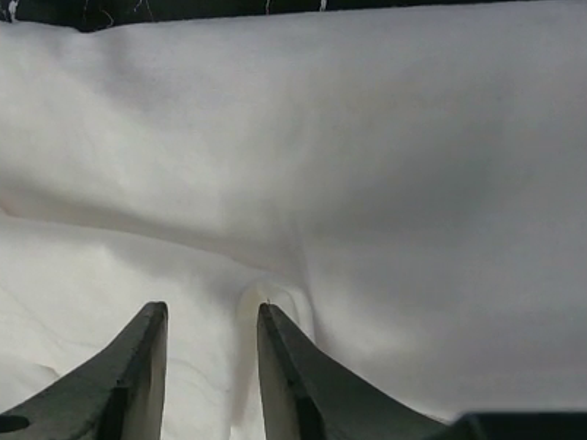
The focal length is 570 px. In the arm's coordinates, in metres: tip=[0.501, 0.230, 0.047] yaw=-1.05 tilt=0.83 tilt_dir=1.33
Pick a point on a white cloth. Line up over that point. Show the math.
White cloth: pixel (443, 181)
Going straight down, the gripper lands at: (241, 297)
Gap right in the picture: about 0.048 m
Gap up in the picture: about 0.038 m
Picture right, in the arm's axes = (cos(yaw), sin(yaw)) = (cos(-1.05), sin(-1.05)) = (0.498, -0.867)
Picture up, in the arm's axes = (-sin(yaw), cos(yaw)) = (0.867, 0.498)
Move = gap right * picture right + gap up * picture up = 0.048 * (0.498, -0.867) + 0.038 * (0.867, 0.498) = (0.057, -0.023) m
New position = tip + move = (0.501, 0.230) + (0.057, -0.023) = (0.558, 0.207) m
Length of the move = sqrt(0.057^2 + (-0.023)^2) = 0.061 m
Lined up already (within 0.02 m)? 0.061 >= 0.02, so no
